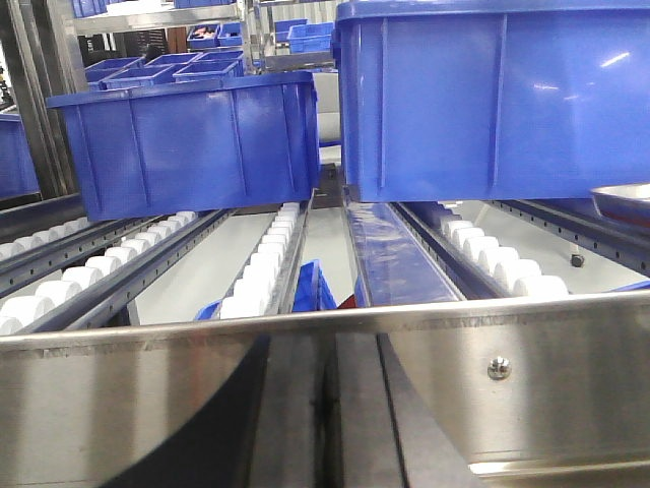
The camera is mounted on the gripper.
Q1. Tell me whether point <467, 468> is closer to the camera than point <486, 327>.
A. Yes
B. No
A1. A. Yes

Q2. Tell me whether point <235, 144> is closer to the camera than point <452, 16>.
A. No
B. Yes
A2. A. No

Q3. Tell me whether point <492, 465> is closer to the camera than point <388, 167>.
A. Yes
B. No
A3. A. Yes

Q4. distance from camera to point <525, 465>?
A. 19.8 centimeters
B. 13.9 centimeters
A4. A. 19.8 centimeters

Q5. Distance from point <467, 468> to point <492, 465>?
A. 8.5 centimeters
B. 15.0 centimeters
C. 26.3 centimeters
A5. B. 15.0 centimeters

